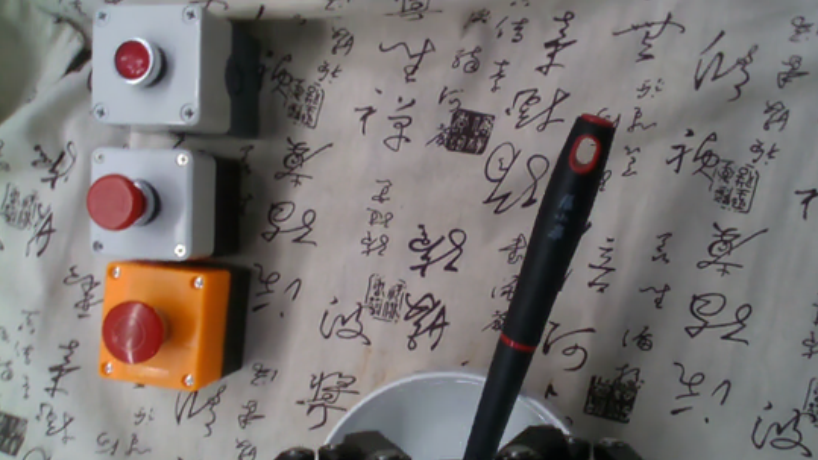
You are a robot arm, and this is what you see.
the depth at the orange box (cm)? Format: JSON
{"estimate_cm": 45.2}
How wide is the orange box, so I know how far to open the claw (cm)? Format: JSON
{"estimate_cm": 9.4}
